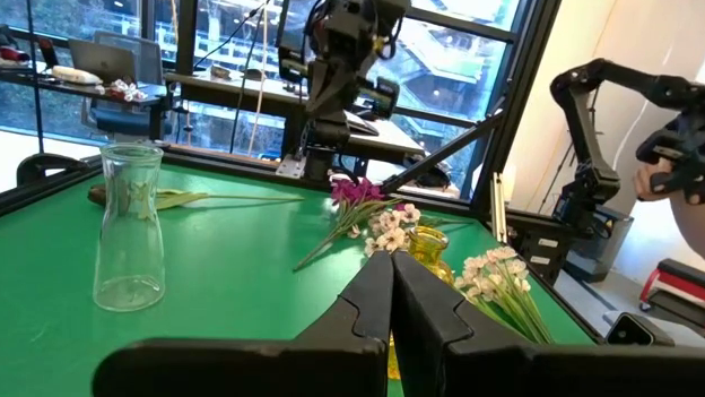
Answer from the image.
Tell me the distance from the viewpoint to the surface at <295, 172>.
Approx. 84 cm.

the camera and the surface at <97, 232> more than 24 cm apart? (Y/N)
Y.

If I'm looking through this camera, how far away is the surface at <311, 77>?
Approx. 54 cm.

